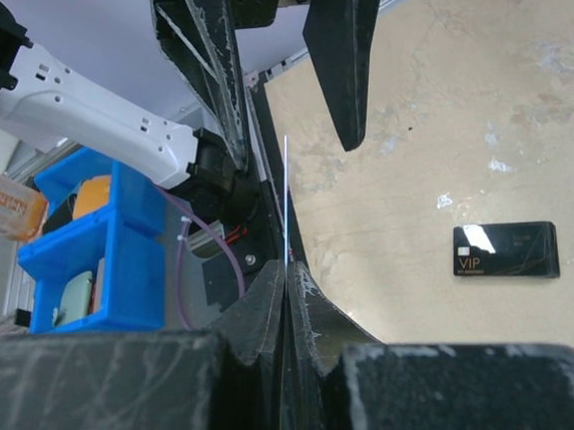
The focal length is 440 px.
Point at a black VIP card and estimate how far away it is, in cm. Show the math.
Location: (508, 249)
Endpoints: (506, 224), (506, 275)
Size in pixels = 275 − 224 = 51 px
Actual size ≈ 5.2 cm
Distance = focal length × actual size / size in pixels = 440 × 5.2 / 51 = 44.9 cm
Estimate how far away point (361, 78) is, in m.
0.180
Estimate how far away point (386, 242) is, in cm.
50.8
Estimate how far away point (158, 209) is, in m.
0.684
